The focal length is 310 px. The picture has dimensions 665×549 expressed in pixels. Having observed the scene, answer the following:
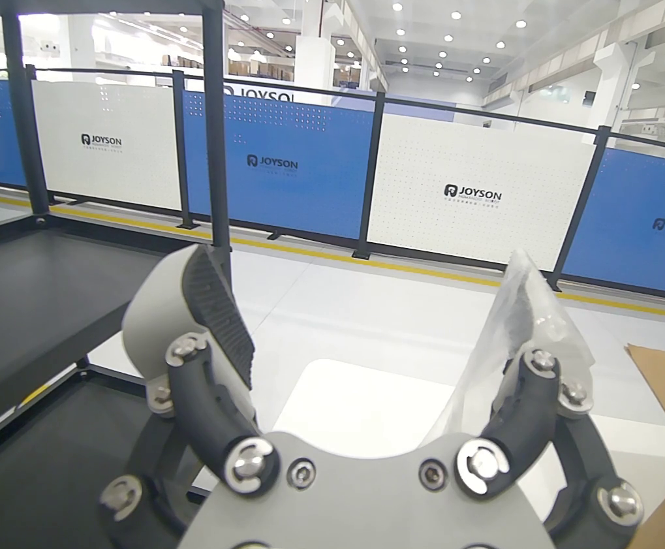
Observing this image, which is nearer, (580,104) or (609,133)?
(609,133)

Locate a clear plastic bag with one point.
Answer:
(524, 307)

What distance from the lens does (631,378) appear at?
4.280ft

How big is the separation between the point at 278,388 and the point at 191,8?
3.686 feet

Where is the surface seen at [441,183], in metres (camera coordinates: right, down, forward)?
(0.757, -0.635, 2.070)

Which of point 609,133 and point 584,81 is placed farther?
point 584,81

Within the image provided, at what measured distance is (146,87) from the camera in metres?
2.282

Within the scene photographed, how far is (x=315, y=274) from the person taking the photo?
2106 millimetres

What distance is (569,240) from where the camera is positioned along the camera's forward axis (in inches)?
79.24

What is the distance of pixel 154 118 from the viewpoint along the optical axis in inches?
92.83

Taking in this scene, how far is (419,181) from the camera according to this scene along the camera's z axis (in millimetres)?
2097

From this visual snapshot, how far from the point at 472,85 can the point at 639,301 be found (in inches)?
229.26

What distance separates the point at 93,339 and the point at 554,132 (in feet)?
8.536

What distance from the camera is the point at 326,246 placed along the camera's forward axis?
2579 mm

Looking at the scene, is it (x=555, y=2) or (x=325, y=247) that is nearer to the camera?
(x=325, y=247)

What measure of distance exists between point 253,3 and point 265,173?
16.029 feet

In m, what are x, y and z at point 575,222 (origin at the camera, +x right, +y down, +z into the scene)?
(1.683, -0.357, 1.952)

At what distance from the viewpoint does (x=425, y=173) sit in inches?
81.42
